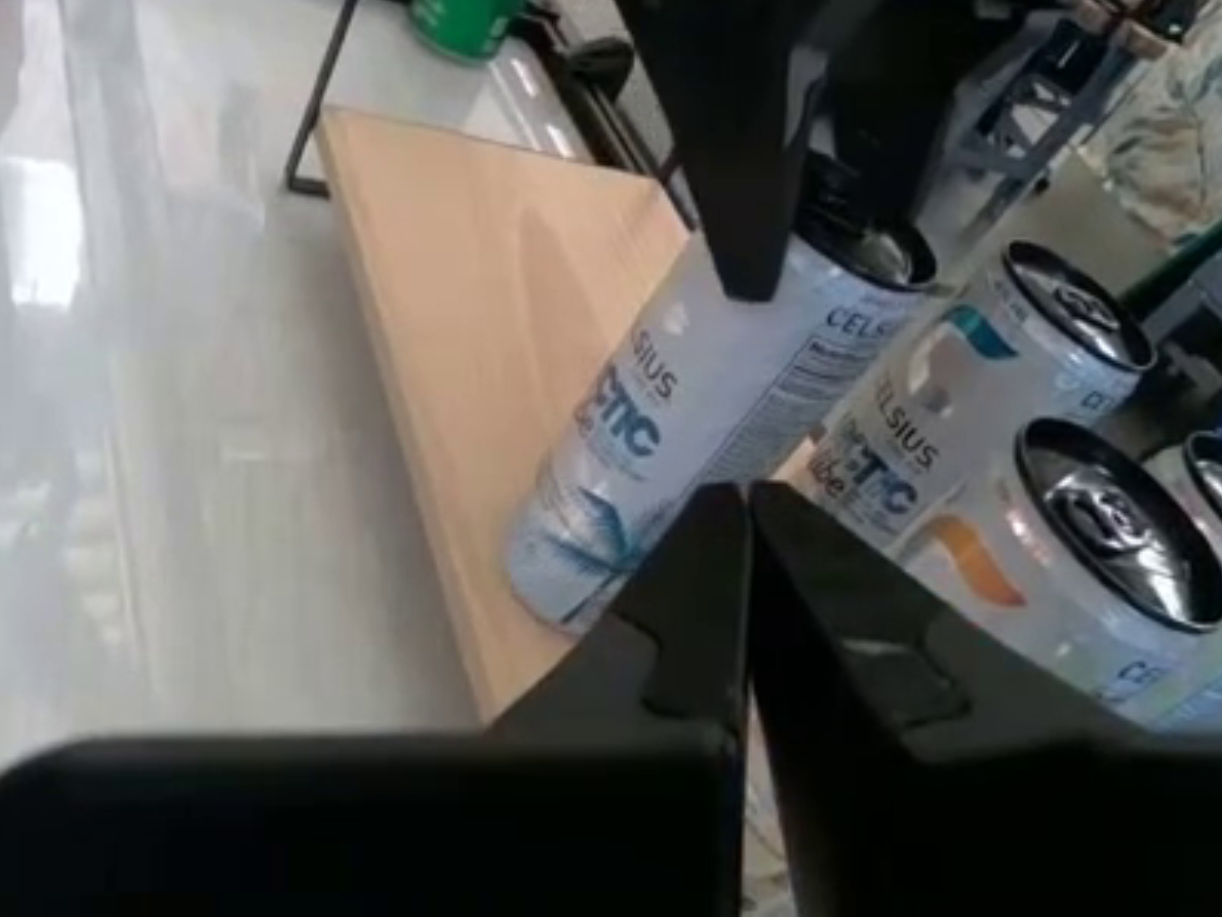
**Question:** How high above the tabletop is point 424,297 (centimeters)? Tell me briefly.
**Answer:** Relative to the tabletop, the height of point 424,297 is 4.3 centimeters.

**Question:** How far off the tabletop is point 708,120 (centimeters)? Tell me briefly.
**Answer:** Point 708,120 is 21.2 centimeters above the tabletop.

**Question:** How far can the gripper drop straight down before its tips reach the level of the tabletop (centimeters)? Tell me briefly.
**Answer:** The tool tip's height over the tabletop is 22.5 centimeters.

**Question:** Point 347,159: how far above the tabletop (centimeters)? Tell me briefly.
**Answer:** Measured up from the tabletop, point 347,159 is at 4.5 centimeters.

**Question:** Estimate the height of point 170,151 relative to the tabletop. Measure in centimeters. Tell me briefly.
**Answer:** Measured up from the tabletop, point 170,151 is at 0.0 centimeters.

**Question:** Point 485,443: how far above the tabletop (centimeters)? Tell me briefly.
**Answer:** Relative to the tabletop, the height of point 485,443 is 4.2 centimeters.

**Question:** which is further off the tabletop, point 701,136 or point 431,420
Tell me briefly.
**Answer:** The one that's higher is point 701,136.

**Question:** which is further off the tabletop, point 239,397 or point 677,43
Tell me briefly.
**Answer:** Of point 239,397 and point 677,43, point 677,43 is higher.

